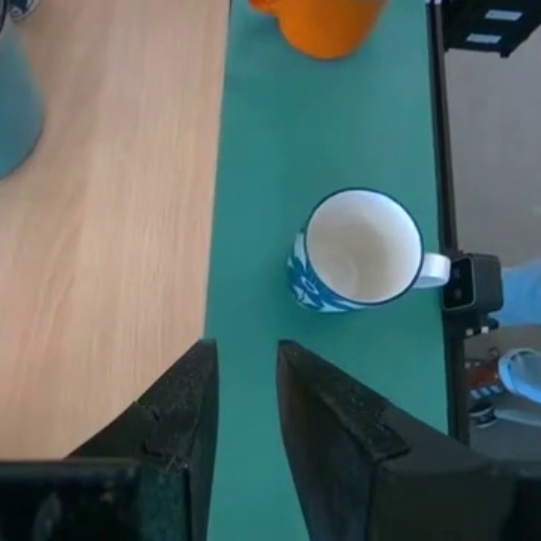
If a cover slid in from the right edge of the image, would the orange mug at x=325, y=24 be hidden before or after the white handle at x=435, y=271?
after

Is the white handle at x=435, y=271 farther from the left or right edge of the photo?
left

